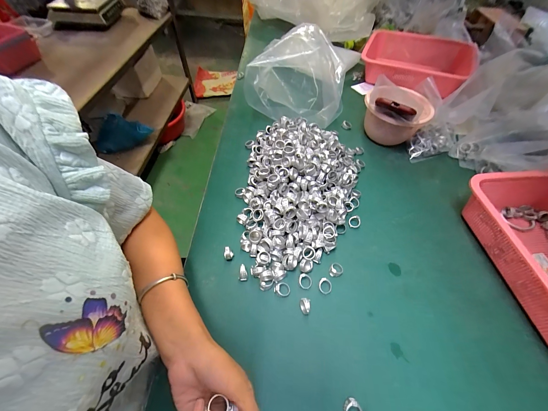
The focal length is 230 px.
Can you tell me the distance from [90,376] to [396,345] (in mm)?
350

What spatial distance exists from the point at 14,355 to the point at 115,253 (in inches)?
3.43

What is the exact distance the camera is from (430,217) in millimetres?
469

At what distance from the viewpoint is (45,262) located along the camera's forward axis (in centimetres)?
16.2

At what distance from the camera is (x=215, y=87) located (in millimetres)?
1963

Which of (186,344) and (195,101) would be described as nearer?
(186,344)

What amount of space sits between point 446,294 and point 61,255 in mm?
489

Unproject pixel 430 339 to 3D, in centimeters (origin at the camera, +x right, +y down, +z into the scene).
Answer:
(22.2, 19.0, 33.3)

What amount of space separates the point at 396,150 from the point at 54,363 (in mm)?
653

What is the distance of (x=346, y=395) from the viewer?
29.2 cm

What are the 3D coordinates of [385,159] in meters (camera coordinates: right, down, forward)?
(0.267, -0.111, 0.558)

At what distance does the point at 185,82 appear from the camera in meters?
1.708

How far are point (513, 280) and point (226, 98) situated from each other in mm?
1837

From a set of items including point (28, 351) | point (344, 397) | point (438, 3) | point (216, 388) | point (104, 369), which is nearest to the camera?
point (28, 351)

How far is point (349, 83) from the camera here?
725mm

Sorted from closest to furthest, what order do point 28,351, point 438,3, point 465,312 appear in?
point 28,351, point 465,312, point 438,3

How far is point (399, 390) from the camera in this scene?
0.297 m

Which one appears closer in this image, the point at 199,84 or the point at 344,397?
the point at 344,397

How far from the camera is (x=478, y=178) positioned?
1.368 feet

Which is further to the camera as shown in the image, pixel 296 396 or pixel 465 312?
pixel 465 312

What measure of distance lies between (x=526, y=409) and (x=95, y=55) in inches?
69.94

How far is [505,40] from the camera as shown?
2.430 ft

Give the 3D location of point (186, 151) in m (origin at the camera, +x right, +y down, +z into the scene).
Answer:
(-0.584, -0.361, 1.564)
